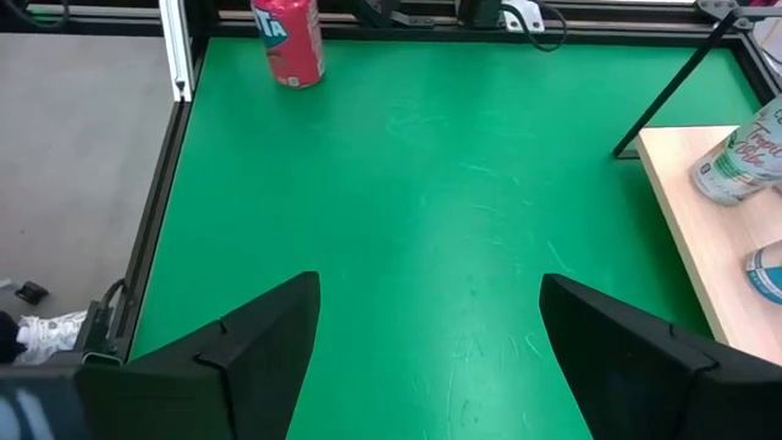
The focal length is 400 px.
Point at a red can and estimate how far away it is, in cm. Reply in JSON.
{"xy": [299, 56], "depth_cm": 42.9}
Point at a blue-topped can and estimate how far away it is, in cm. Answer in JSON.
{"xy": [764, 260], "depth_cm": 34.1}
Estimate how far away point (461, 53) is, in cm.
52.2
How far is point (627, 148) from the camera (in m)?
0.461
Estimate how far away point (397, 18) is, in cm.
50.9
